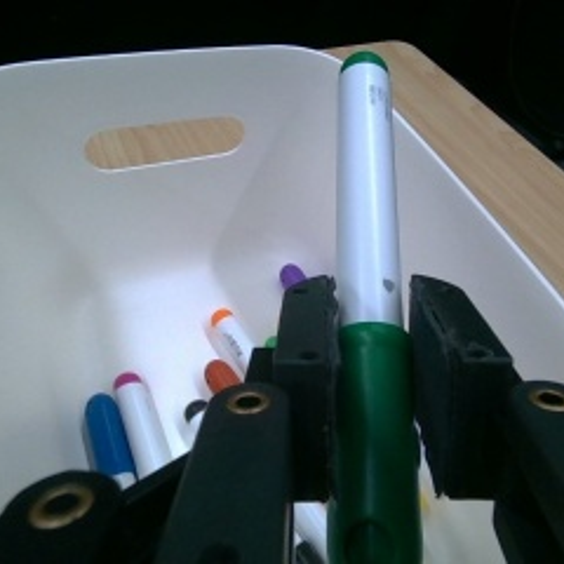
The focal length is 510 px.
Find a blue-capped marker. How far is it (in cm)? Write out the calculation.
Position in the image: (109, 450)
Endpoints: (87, 447), (125, 437)
Apparent span = sqrt((125 - 87)^2 + (447 - 437)^2) = 39 px
True span: about 2.0 cm
Depth = focal length * true span / apparent span = 510 * 2.0 / 39 = 26.2 cm
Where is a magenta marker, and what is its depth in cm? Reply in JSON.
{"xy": [144, 426], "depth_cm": 25.2}
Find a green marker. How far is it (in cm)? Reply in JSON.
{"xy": [374, 525], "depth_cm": 7.8}
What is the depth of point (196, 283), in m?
0.330
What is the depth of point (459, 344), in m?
0.075
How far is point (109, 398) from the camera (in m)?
0.263
